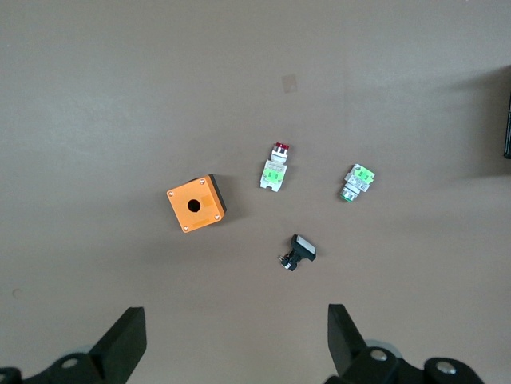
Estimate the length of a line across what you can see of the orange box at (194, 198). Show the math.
Actual span ≈ 7.7 cm
Edge pixels: (188, 182), (206, 225)
Span in the image = √((206 - 188)² + (225 - 182)²) = 47 px
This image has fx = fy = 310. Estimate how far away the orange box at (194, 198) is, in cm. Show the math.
Distance = focal length × actual span / span in the image = 310 × 7.7 / 47 = 50.8 cm
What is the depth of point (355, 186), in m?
0.533
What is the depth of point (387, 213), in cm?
56.4
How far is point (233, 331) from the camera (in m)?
0.622
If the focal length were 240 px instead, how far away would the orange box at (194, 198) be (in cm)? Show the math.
Distance = focal length × actual span / span in the image = 240 × 7.7 / 47 = 39.3 cm
